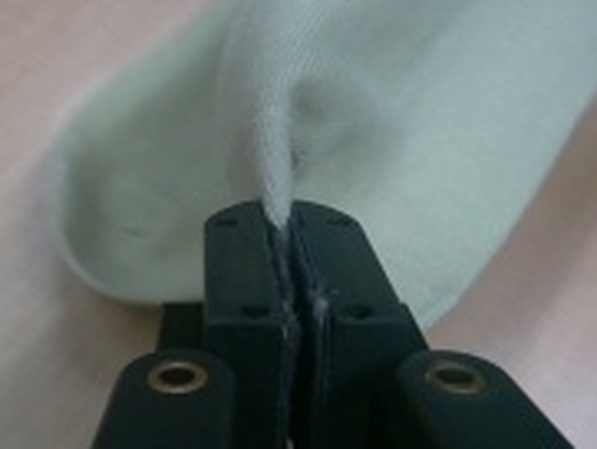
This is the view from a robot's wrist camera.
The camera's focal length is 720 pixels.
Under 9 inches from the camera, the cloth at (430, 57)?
Yep
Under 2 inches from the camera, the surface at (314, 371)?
Nope
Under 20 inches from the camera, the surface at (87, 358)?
Yep
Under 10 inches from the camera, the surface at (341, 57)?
Yep
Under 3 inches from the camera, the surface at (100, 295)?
Nope
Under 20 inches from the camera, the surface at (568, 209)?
Yep
